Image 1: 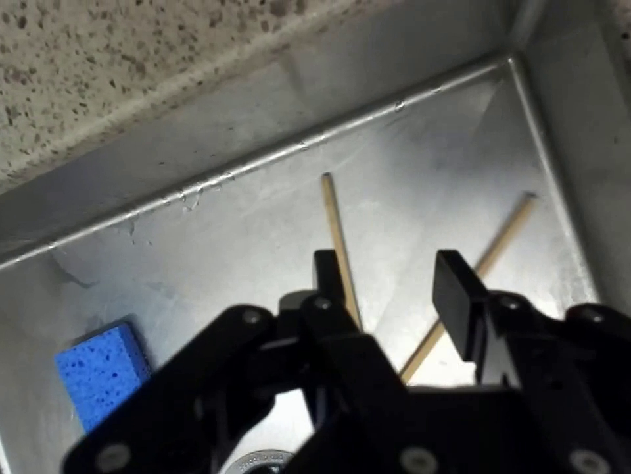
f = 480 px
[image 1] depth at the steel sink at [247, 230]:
359 mm
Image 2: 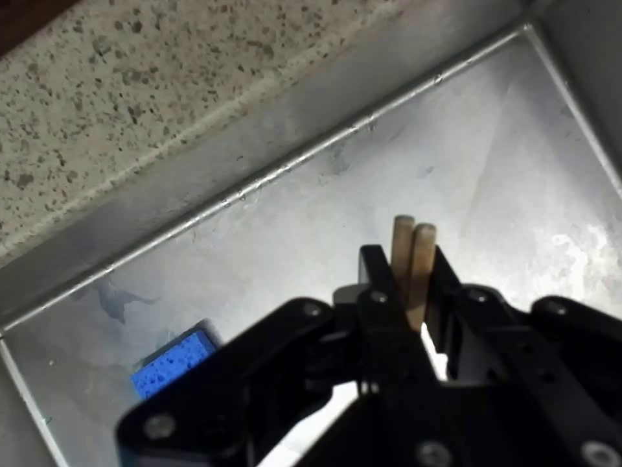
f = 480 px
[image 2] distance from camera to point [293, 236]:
381 mm
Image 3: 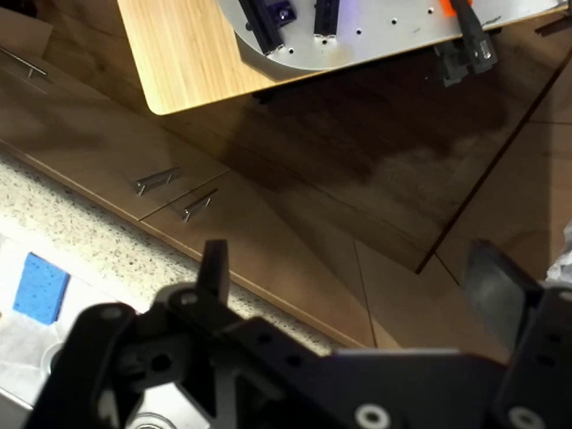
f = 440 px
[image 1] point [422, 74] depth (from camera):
300 mm
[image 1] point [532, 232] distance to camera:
301 mm
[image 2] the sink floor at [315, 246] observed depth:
378 mm
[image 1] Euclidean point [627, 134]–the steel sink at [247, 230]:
250 mm
